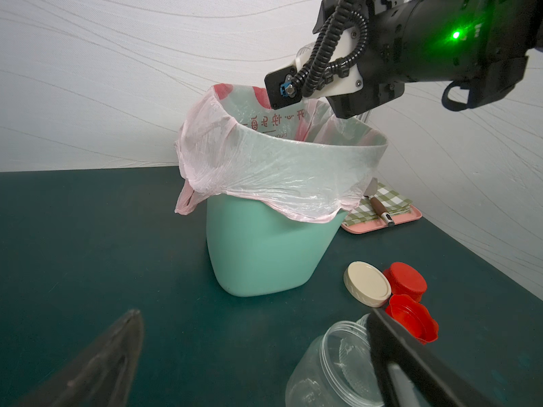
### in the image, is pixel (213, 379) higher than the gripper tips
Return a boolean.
False.

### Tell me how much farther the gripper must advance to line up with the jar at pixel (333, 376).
Around 47 millimeters forward.

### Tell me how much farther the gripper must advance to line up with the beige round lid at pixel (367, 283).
Around 239 millimeters forward.

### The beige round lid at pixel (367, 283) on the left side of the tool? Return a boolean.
false

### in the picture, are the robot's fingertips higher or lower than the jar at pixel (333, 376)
The robot's fingertips are higher in the picture.

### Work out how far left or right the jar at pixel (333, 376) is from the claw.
68 millimeters right, more or less.

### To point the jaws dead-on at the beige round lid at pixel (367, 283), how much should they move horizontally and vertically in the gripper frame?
The gripper should go 206 millimeters right and 230 millimeters down.

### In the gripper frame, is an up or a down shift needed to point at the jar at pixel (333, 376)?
For pointing at the jar at pixel (333, 376), the required vertical shift in the gripper frame is down.

